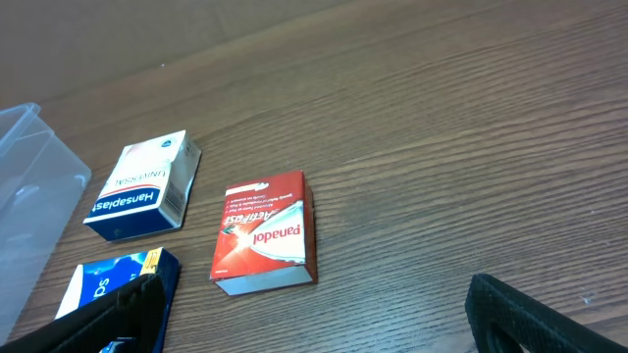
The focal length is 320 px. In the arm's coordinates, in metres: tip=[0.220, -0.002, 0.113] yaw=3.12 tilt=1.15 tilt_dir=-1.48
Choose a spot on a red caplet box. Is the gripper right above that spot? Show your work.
Red caplet box: at (265, 255)
Going straight down, the gripper lands: below the image
Error right in the image ≈ -0.056 m
Error up in the image ≈ 0.066 m
Image right, in the arm's axes = (cos(yaw), sin(yaw)) = (cos(3.12), sin(3.12)) = (-1.000, 0.022)
Image up, in the arm's axes = (-sin(yaw), cos(yaw)) = (-0.022, -1.000)
Move = error right · image right + error up · image up = -0.056 · (-1.000, 0.022) + 0.066 · (-0.022, -1.000) = (0.055, -0.067) m
New position = tip + move = (0.220, -0.002) + (0.055, -0.067) = (0.275, -0.069) m
Length of the move = √(0.055² + (-0.067)²) = 0.087 m
Lined up (within 0.02 m)? 0.087 ≥ 0.02, so no
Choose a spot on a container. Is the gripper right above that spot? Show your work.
Container: at (44, 173)
Going straight down, the gripper lands: below the image
Error right in the image ≈ -0.307 m
Error up in the image ≈ 0.178 m
Image right, in the arm's axes = (cos(yaw), sin(yaw)) = (cos(3.12), sin(3.12)) = (-1.000, 0.022)
Image up, in the arm's axes = (-sin(yaw), cos(yaw)) = (-0.022, -1.000)
Move = error right · image right + error up · image up = -0.307 · (-1.000, 0.022) + 0.178 · (-0.022, -1.000) = (0.303, -0.185) m
New position = tip + move = (0.220, -0.002) + (0.303, -0.185) = (0.523, -0.187) m
Length of the move = √(0.303² + (-0.185)²) = 0.355 m
Lined up (within 0.02 m)? 0.355 ≥ 0.02, so no
